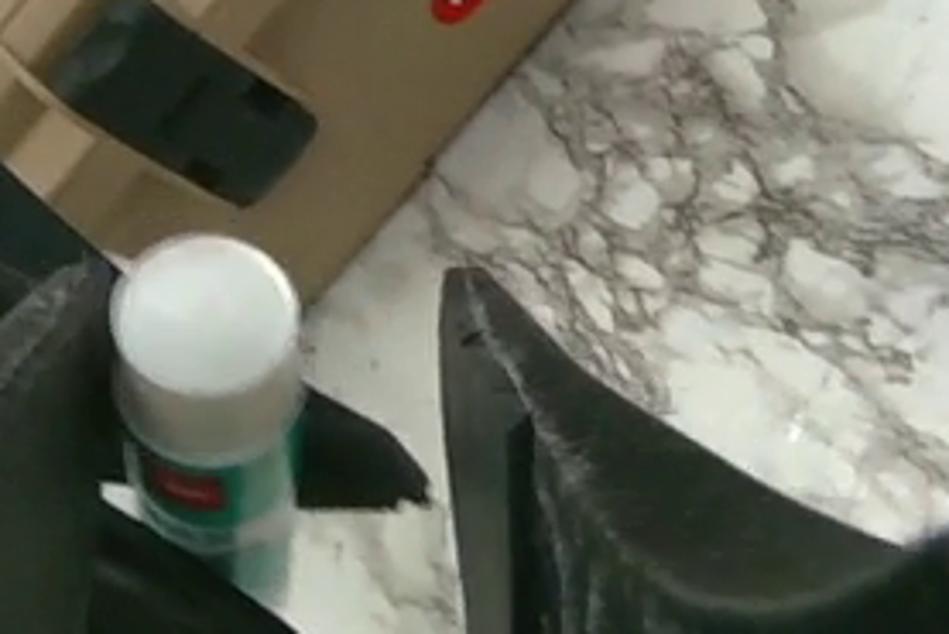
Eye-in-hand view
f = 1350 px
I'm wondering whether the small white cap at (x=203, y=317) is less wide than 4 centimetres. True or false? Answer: True.
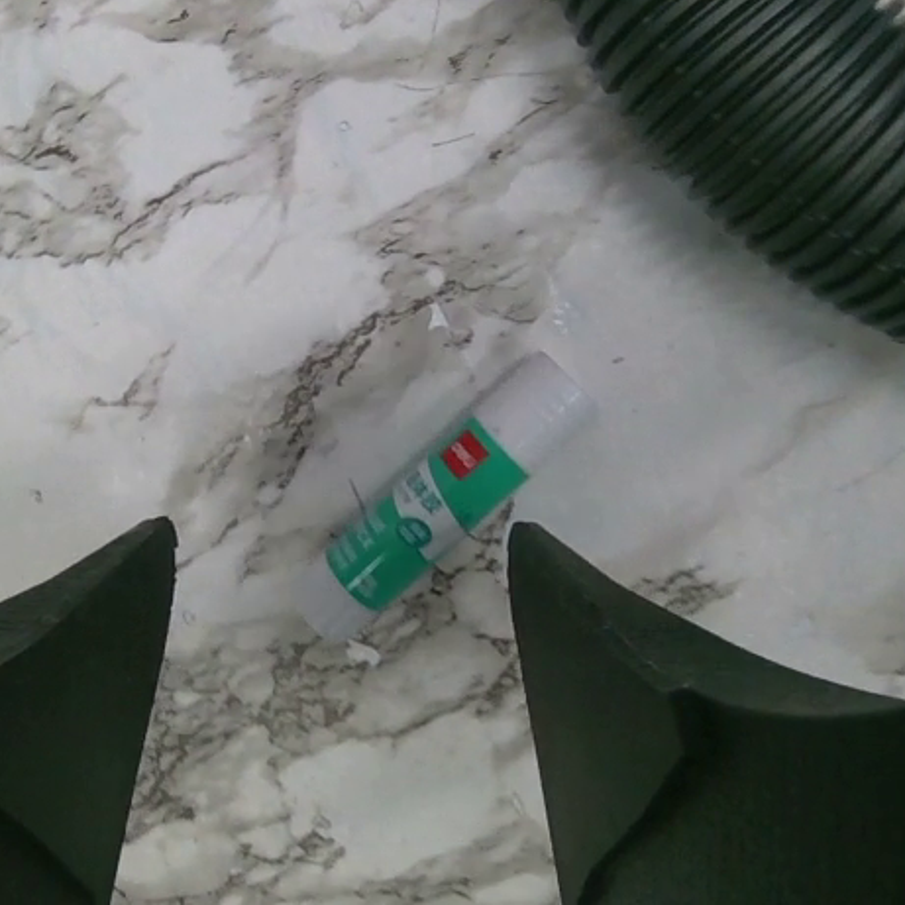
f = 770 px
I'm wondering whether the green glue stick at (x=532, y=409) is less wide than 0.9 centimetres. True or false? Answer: False.
